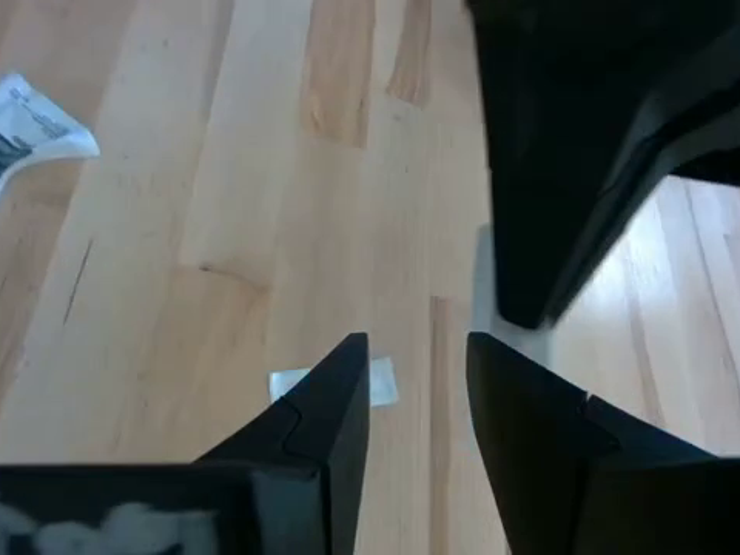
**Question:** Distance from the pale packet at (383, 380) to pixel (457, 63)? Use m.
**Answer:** 0.237

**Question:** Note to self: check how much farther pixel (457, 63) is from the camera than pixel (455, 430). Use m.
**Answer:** 0.101

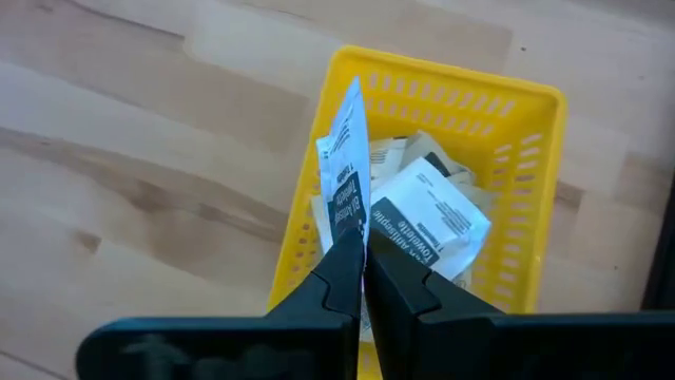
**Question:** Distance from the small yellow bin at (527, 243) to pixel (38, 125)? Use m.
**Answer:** 0.309

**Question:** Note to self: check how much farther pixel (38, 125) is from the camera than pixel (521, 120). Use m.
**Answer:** 0.052

